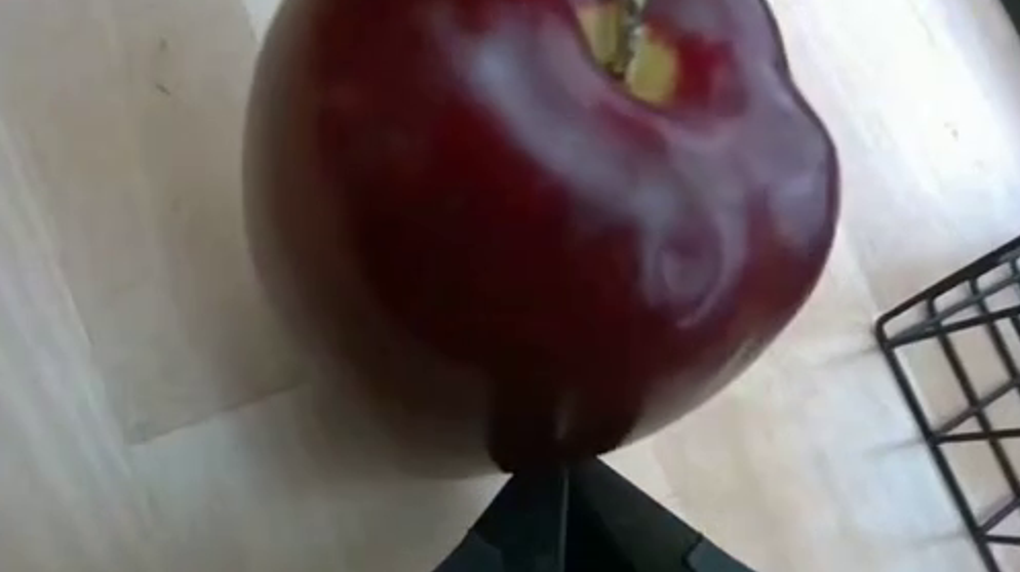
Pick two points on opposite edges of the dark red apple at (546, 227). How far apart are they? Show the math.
Actual span ~ 6.8 cm
Endpoints: (253, 227), (832, 227)
Span in the image = 832 - 253 = 579 px
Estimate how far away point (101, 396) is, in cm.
10.9
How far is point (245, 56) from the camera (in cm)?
13.6
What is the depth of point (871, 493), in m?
0.171
